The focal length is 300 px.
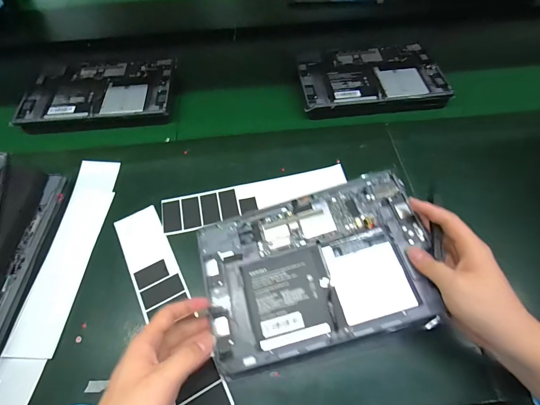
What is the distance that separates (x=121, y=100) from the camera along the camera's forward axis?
520 mm

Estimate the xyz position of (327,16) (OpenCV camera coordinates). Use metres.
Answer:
(0.140, -0.453, 0.732)

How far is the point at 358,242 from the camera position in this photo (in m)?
0.340

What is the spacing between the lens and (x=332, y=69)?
21.79 inches

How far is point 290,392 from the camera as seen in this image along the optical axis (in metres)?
0.315

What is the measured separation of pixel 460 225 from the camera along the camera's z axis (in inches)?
11.68

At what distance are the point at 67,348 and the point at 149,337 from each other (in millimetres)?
148

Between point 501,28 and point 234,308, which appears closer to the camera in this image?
point 234,308

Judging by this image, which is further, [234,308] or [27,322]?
[27,322]

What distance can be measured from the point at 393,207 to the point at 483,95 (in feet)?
1.133

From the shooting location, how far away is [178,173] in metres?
0.452

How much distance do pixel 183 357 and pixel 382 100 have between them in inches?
18.70

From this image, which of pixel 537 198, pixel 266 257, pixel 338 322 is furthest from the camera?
pixel 537 198

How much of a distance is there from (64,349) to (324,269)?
30.5 centimetres

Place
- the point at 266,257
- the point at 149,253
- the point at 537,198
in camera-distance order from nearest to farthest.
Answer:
1. the point at 266,257
2. the point at 149,253
3. the point at 537,198

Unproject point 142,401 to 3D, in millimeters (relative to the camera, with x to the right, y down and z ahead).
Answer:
(-92, 144, 217)

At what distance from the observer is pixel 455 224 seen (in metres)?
0.299

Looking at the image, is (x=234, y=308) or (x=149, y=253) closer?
(x=234, y=308)

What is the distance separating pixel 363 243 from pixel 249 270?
0.134 meters

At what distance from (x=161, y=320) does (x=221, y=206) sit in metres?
0.183

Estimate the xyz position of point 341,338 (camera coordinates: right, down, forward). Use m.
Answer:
(0.073, 0.138, 0.305)

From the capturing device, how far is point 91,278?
0.377 metres

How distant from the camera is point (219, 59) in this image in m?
0.629
